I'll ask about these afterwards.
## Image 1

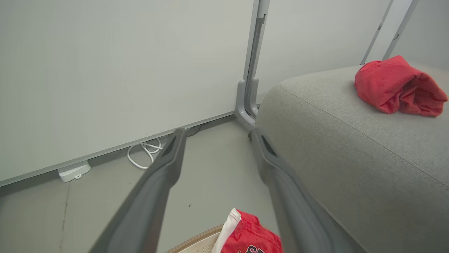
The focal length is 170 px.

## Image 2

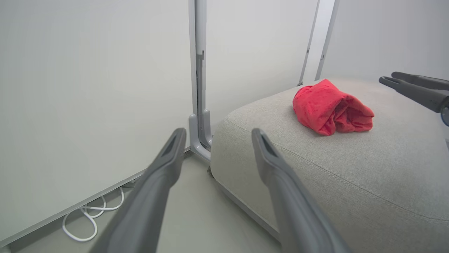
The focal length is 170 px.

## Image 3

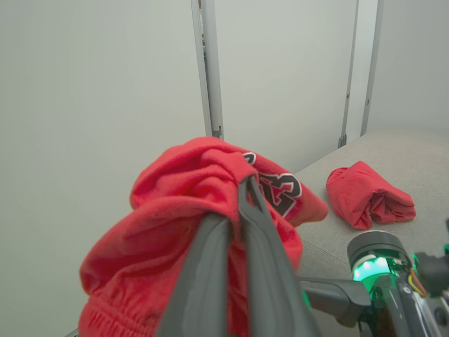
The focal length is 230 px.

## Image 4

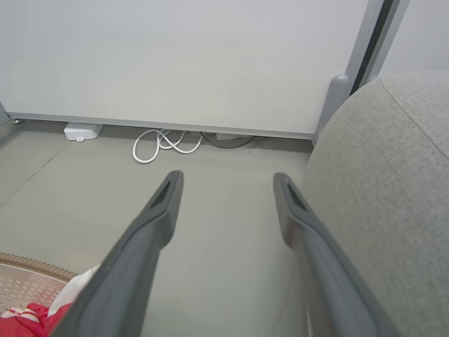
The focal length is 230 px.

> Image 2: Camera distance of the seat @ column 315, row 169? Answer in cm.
34.3 centimeters
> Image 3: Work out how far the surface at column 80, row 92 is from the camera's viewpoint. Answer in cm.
51.2 centimeters
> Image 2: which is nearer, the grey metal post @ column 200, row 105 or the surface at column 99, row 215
the surface at column 99, row 215
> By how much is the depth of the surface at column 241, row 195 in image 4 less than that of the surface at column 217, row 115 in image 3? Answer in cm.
22.0 centimeters
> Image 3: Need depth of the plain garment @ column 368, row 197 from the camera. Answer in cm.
42.6 centimeters
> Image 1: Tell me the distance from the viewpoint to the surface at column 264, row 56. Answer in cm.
77.7 centimeters
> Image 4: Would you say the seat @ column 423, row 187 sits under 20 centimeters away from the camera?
yes
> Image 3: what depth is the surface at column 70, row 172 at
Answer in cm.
54.4 centimeters
